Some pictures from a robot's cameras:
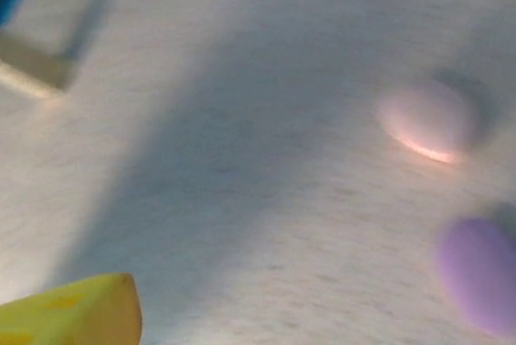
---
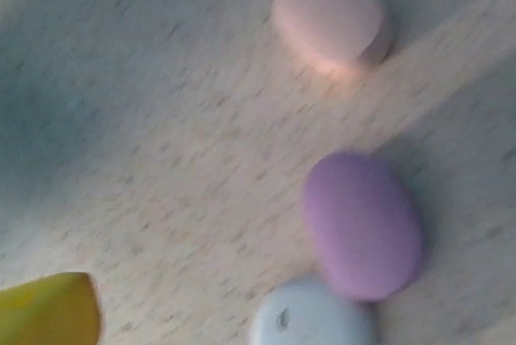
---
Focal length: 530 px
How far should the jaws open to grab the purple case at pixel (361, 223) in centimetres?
Around 4.2 cm
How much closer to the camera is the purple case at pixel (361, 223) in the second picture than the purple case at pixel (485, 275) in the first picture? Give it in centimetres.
5.7 cm
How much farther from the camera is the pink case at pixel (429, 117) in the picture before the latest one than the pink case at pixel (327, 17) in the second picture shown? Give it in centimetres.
7.2 cm
